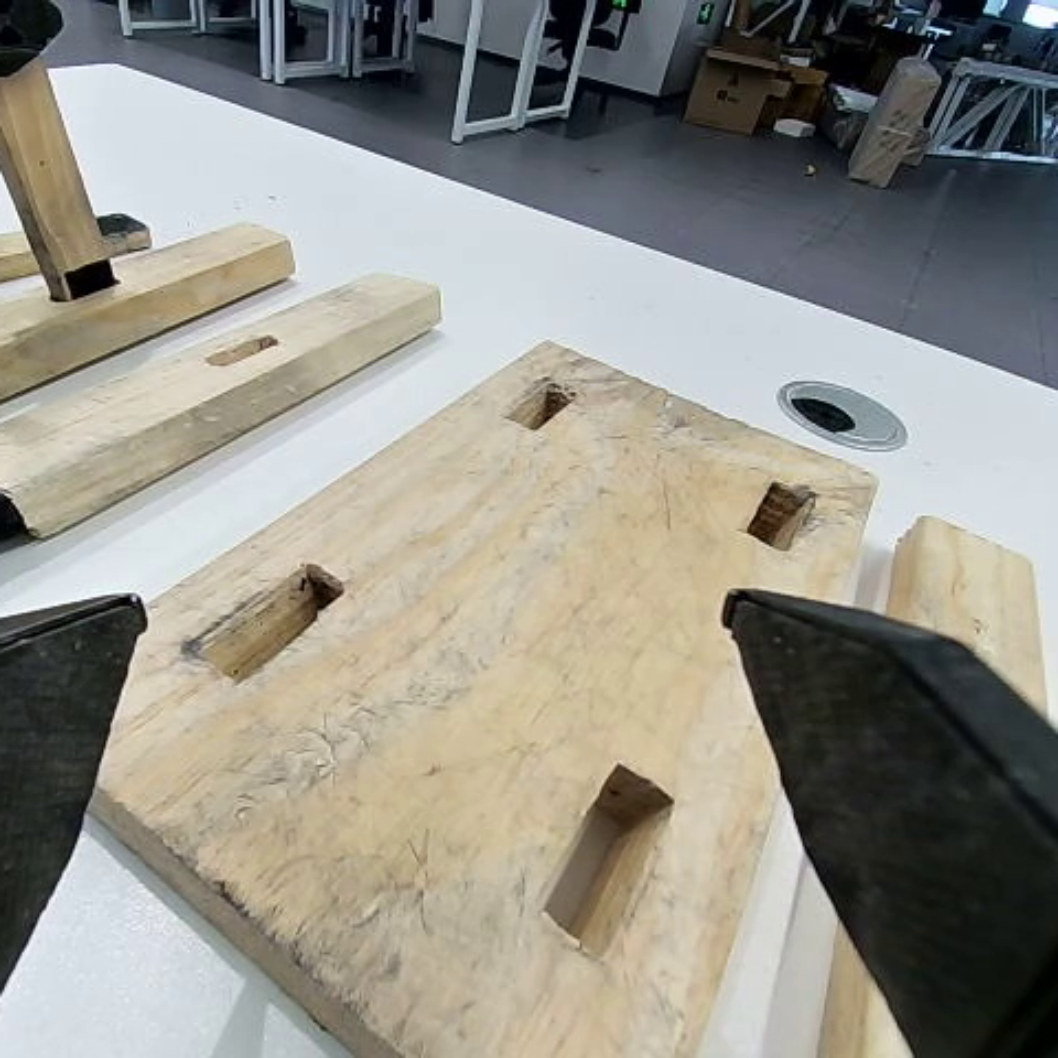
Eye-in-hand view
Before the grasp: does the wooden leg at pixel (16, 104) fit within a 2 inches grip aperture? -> yes
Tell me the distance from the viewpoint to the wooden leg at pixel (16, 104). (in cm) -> 21.6 centimetres
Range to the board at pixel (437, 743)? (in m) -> 0.138 metres
